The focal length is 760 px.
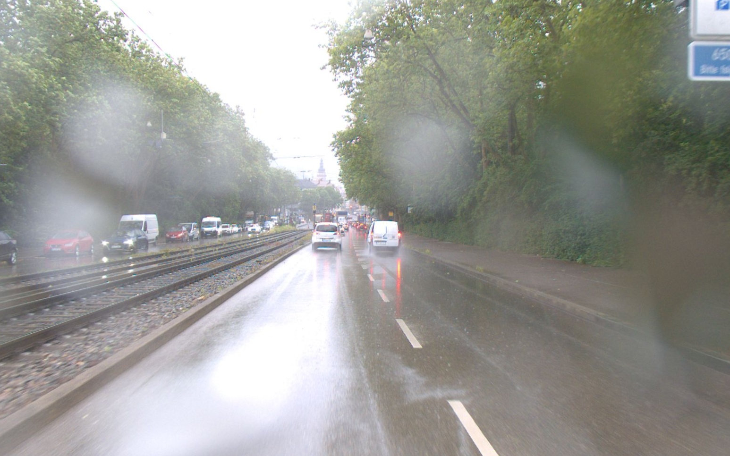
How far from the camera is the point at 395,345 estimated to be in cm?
973

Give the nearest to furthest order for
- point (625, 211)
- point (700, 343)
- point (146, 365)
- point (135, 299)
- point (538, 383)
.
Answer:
point (538, 383) < point (146, 365) < point (700, 343) < point (135, 299) < point (625, 211)

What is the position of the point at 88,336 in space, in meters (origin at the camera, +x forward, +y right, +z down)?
(9.73, -3.54, 1.32)

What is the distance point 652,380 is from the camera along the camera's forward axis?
7.76 m

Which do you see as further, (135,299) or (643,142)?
(643,142)

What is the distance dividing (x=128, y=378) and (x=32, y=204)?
47548 mm

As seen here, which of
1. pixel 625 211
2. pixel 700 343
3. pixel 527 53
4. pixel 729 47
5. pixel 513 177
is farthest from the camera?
pixel 513 177

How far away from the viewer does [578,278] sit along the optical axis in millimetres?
19307

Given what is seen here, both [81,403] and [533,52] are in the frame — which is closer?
[81,403]

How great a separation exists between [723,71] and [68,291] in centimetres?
1305

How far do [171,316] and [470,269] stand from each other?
51.2 ft

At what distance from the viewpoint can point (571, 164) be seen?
33.6m

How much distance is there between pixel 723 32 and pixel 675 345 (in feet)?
13.9

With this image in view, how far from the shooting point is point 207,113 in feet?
262

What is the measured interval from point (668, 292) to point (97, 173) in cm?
6597

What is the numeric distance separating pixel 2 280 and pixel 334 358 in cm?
1303

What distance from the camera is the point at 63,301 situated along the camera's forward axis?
1419 centimetres

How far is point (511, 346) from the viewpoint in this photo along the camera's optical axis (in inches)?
384

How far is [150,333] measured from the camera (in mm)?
9457

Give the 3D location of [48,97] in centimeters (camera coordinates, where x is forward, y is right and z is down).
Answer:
(3758, -1564, -613)

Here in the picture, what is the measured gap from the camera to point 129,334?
982 cm

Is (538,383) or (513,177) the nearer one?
(538,383)

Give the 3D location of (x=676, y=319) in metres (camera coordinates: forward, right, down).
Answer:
(11.37, 4.63, 1.30)
